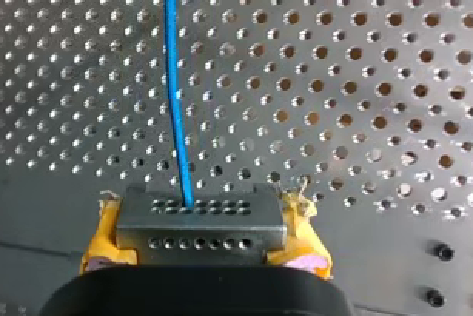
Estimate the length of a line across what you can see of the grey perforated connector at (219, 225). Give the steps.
Real size ≈ 4.2 cm
Opposite edges: (117, 225), (284, 225)
Size in pixels = 284 - 117 = 167 px
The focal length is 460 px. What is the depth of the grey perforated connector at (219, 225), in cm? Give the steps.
Distance from the camera = focal length · real size / size in pixels = 460 · 4.2 / 167 = 11.6 cm
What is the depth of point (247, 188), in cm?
31.7
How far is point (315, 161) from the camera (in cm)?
30.0
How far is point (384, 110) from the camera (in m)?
0.282
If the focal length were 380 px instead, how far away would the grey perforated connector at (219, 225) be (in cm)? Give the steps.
Distance from the camera = focal length · real size / size in pixels = 380 · 4.2 / 167 = 9.6 cm
